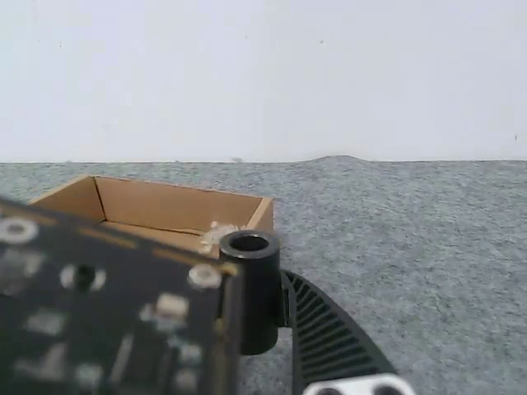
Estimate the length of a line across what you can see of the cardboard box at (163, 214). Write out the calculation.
Physical size ≈ 15.9 cm
Edges: (38, 198), (272, 229)
Size in pixels = √((272 - 38)² + (229 - 198)²) = 236 px
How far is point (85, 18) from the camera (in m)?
0.371
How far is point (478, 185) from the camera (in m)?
0.369
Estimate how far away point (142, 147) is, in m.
0.429
